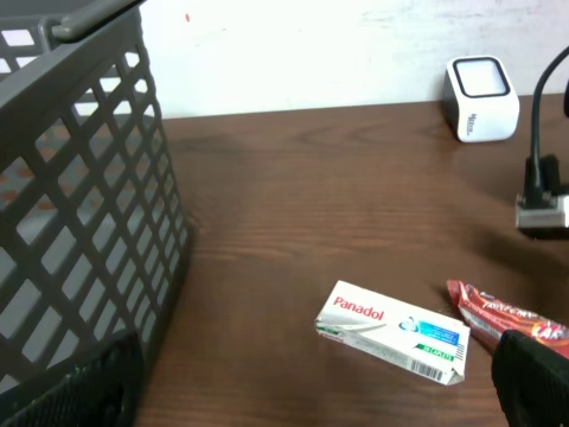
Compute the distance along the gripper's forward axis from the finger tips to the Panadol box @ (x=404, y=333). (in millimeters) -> 181 mm.
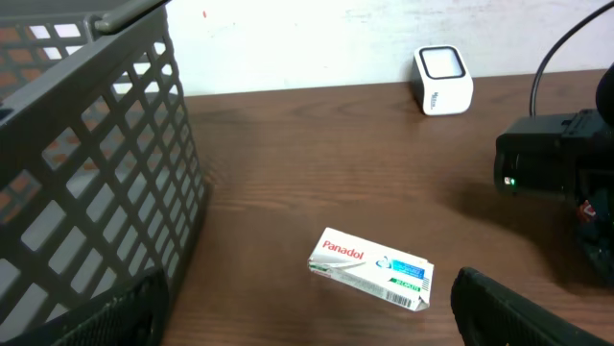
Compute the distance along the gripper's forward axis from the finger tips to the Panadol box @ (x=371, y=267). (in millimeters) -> 186 mm.
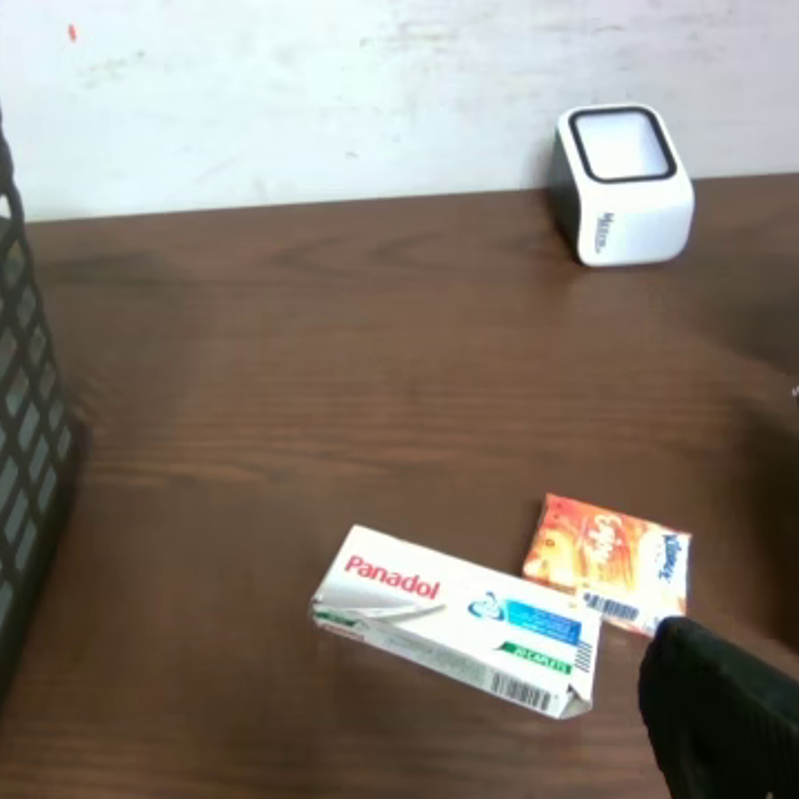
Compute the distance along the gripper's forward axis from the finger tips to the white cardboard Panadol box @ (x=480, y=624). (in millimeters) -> 181 mm.
